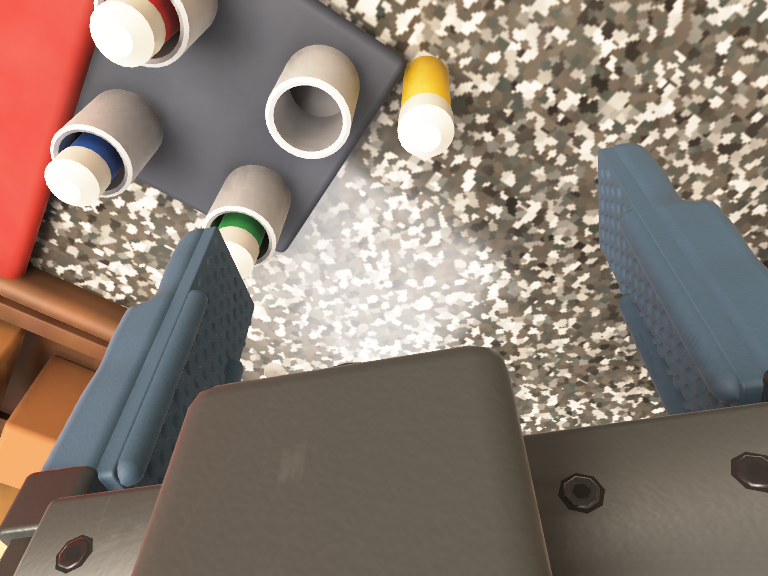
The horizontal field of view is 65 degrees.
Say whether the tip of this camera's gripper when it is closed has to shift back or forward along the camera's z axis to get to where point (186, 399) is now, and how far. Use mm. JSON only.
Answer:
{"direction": "back", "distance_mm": 33}

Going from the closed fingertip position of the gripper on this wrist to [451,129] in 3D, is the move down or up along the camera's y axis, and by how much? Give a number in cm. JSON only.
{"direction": "up", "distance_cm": 3.9}

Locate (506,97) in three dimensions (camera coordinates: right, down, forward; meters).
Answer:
(0.049, -0.077, 0.244)

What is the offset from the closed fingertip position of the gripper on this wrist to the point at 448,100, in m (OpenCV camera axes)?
(0.016, -0.051, 0.054)

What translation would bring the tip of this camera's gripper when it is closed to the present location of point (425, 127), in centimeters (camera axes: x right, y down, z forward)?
(0.7, -3.8, 3.9)

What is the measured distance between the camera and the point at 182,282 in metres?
0.138

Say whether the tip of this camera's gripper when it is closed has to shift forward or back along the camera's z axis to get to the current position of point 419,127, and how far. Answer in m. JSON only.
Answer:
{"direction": "forward", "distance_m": 0.039}

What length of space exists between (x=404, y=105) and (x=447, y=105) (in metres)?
0.014

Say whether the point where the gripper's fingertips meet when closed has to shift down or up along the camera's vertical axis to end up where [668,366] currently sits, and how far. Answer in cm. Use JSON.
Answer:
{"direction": "down", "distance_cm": 2.9}

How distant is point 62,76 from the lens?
0.771ft

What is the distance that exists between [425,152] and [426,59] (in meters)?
0.052

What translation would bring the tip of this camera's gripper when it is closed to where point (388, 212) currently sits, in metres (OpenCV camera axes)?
(-0.005, -0.021, 0.124)

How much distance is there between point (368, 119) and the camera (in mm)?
246

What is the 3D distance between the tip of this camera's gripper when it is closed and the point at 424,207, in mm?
124

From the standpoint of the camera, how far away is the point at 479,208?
0.910ft

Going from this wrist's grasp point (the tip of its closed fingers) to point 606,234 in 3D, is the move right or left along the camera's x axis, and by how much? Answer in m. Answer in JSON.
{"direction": "right", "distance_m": 0.047}

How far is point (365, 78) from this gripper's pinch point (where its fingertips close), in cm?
10.3

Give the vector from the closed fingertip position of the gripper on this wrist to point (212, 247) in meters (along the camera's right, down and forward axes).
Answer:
(-0.049, 0.004, -0.007)

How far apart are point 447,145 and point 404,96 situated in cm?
2.7

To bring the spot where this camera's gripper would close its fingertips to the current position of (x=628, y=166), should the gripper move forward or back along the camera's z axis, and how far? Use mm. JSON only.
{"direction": "back", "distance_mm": 26}
